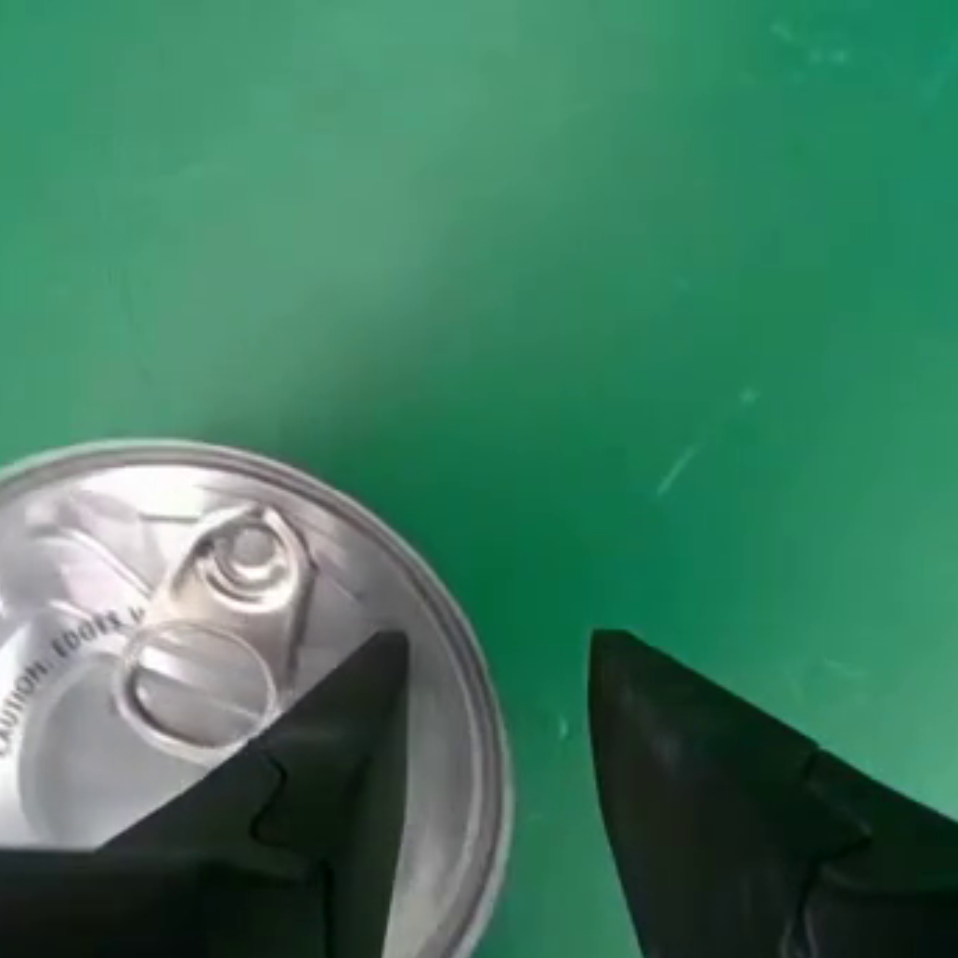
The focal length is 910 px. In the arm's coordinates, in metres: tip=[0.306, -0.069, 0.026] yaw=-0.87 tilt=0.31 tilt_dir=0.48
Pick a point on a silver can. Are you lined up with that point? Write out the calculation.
Silver can: at (154, 708)
Going straight down, the gripper lands at: (446, 628)
Error right in the picture ≈ -0.042 m
Error up in the picture ≈ -0.009 m
Picture right, in the arm's axes = (cos(yaw), sin(yaw)) = (cos(-0.87), sin(-0.87)) = (0.645, -0.764)
Picture up, in the arm's axes = (-sin(yaw), cos(yaw)) = (0.764, 0.645)
Move = error right * picture right + error up * picture up = -0.042 * (0.645, -0.764) + (-0.009) * (0.764, 0.645) = (-0.034, 0.026) m
New position = tip + move = (0.306, -0.069) + (-0.034, 0.026) = (0.272, -0.043) m
Distance to move = sqrt((-0.034)^2 + 0.026^2) = 0.043 m
Lined up (within 0.02 m)? 0.043 >= 0.02, so no
